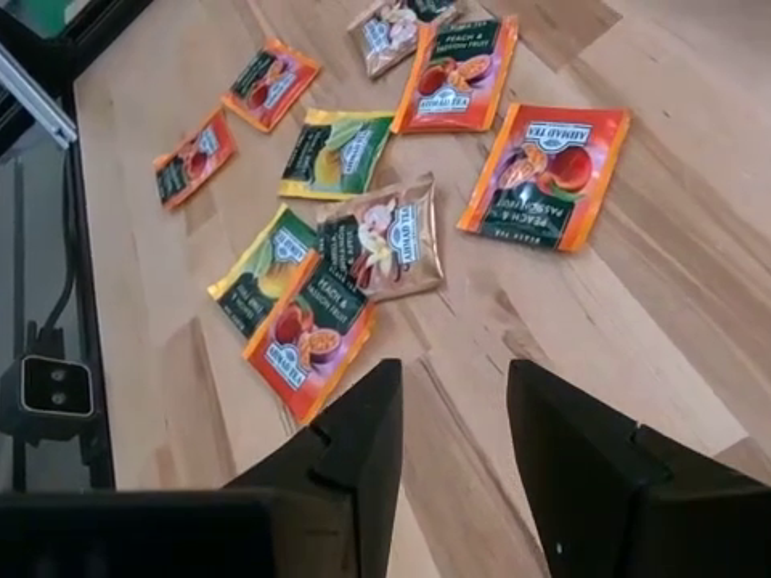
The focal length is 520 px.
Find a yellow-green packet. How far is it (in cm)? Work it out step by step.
Pixel: (261, 278)
Opposite edges: (226, 315), (307, 225)
Size in the image = √((307 − 226)² + (315 − 225)²) = 121 px
True size ≈ 7.6 cm
Depth = focal length × true size / size in the image = 520 × 7.6 / 121 = 32.7 cm
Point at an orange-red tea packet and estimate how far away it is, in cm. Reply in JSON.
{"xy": [538, 195], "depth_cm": 25.3}
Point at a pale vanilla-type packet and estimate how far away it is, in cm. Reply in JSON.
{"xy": [378, 227], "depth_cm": 28.9}
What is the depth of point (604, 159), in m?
0.244
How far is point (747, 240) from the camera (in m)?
0.206
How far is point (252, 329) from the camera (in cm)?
31.3
